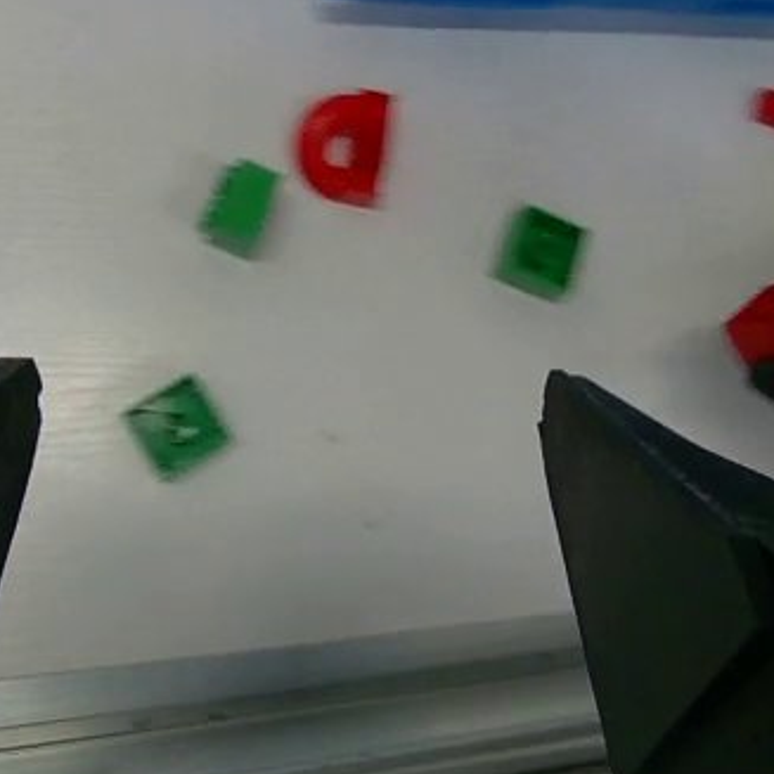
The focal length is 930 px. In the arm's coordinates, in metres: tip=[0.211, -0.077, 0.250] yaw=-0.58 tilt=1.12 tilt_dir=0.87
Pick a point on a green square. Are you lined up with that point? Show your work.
Green square: pixel (176, 427)
Going straight down, the gripper lands at: (168, 451)
Error right in the picture ≈ 0.003 m
Error up in the picture ≈ 0.010 m
Picture right, in the arm's axes = (cos(yaw), sin(yaw)) = (cos(-0.58), sin(-0.58)) = (0.836, -0.548)
Picture up, in the arm's axes = (-sin(yaw), cos(yaw)) = (0.548, 0.836)
Move = error right × picture right + error up × picture up = 0.003 × (0.836, -0.548) + 0.010 × (0.548, 0.836) = (0.008, 0.007) m
Target = tip + move = (0.211, -0.077) + (0.008, 0.007) = (0.219, -0.070) m
Length of the move = √(0.008² + 0.007²) = 0.011 m
Lined up (within 0.02 m)? 0.011 < 0.02, so yes
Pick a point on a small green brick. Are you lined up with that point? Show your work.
Small green brick: pixel (235, 221)
Going straight down, the gripper lands at: (168, 451)
Error right in the picture ≈ 0.021 m
Error up in the picture ≈ 0.090 m
Picture right, in the arm's axes = (cos(yaw), sin(yaw)) = (cos(-0.58), sin(-0.58)) = (0.836, -0.548)
Picture up, in the arm's axes = (-sin(yaw), cos(yaw)) = (0.548, 0.836)
Move = error right × picture right + error up × picture up = 0.021 × (0.836, -0.548) + 0.090 × (0.548, 0.836) = (0.067, 0.064) m
Target = tip + move = (0.211, -0.077) + (0.067, 0.064) = (0.278, -0.013) m
Length of the move = √(0.067² + 0.064²) = 0.093 m
Lined up (within 0.02 m)? 0.093 ≥ 0.02, so no
